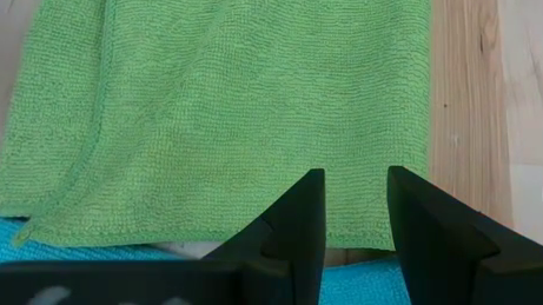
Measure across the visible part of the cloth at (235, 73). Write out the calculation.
Physical size: about 20.1 cm
Edges: (20, 72), (427, 75)
Apparent size = sqrt((427 - 20)^2 + (75 - 72)^2) = 407 px
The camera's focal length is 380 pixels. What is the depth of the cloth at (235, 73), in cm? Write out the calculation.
Depth = focal length * physical size / apparent size = 380 * 20.1 / 407 = 18.8 cm
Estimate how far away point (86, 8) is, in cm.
20.0
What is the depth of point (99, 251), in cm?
16.5
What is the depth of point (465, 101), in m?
0.19
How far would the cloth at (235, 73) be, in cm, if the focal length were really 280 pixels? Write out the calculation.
Depth = focal length * physical size / apparent size = 280 * 20.1 / 407 = 13.8 cm
